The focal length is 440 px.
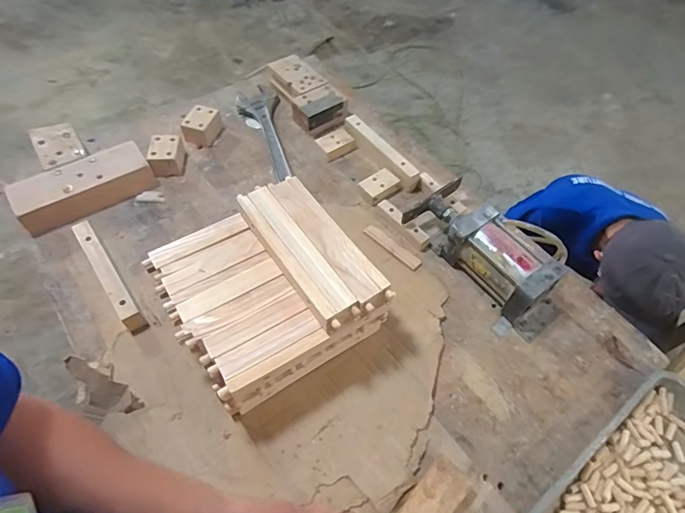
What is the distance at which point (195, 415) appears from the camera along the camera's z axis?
65.2cm

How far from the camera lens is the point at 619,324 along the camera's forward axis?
0.74m

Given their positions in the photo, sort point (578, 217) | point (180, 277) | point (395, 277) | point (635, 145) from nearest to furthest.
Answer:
point (180, 277)
point (395, 277)
point (578, 217)
point (635, 145)

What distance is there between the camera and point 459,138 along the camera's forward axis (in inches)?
85.06

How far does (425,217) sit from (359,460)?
470 mm

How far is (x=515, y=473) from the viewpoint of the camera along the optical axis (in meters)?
0.62

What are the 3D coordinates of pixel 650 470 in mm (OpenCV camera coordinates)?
(450, 312, 615)

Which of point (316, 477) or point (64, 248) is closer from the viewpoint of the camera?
point (316, 477)

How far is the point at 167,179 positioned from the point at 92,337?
1.096 ft

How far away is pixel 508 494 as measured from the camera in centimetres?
60.8

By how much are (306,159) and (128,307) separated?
455 mm

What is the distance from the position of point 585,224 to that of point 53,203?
1.13 m

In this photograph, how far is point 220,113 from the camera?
0.98 m

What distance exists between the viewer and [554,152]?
6.972 feet

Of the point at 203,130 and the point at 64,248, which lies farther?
the point at 203,130

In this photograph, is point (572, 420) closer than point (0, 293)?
Yes

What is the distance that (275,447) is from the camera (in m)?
0.63

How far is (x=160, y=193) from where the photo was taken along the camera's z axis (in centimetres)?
87.5

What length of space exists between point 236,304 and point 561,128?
2.21 m

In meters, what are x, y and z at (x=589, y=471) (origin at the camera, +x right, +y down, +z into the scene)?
(0.356, 0.311, 0.613)

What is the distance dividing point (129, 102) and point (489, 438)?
97.18 inches

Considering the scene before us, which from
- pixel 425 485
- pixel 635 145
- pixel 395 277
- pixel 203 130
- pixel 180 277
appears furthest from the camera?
pixel 635 145

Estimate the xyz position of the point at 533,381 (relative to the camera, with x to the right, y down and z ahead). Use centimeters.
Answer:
(31.1, 20.3, 69.3)
